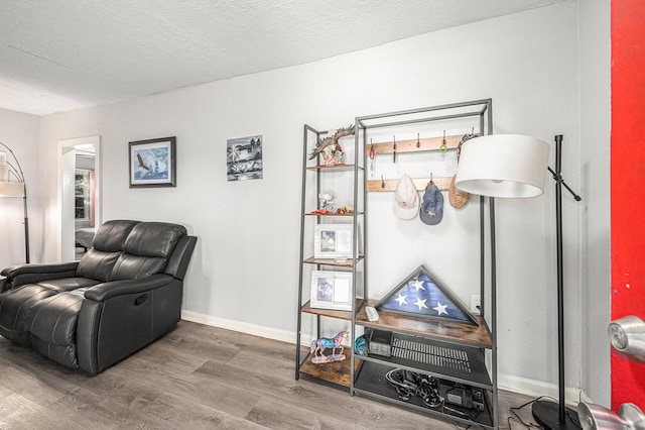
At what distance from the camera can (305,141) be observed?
1.90 m

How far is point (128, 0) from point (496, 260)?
2866 millimetres

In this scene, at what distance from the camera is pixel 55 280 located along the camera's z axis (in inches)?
98.4

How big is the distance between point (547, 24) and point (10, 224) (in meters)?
6.05

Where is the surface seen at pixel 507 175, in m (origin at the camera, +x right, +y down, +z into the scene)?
(0.78, -0.17, 1.11)

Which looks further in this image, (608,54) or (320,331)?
(320,331)

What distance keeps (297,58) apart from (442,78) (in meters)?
1.17

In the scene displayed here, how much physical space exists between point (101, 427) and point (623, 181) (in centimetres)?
227

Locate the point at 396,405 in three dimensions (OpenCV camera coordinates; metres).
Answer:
(0.44, 1.13, 1.57)

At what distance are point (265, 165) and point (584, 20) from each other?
233cm

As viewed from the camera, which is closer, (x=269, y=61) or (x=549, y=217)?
(x=549, y=217)

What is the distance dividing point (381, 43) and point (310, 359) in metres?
2.45

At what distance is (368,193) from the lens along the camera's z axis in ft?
6.80

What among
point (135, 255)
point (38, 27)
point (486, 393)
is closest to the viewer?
point (486, 393)

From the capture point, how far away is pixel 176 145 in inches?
112

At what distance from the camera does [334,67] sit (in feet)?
7.18

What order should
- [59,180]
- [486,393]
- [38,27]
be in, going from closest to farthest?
[486,393], [38,27], [59,180]

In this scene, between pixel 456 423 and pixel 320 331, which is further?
pixel 320 331

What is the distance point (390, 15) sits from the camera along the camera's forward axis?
1.74 m

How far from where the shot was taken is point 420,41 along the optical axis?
193cm

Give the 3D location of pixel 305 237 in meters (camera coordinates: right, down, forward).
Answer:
(-0.14, 0.20, 2.29)

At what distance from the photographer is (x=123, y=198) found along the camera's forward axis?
3.18 metres

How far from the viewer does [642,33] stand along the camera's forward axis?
0.36 metres
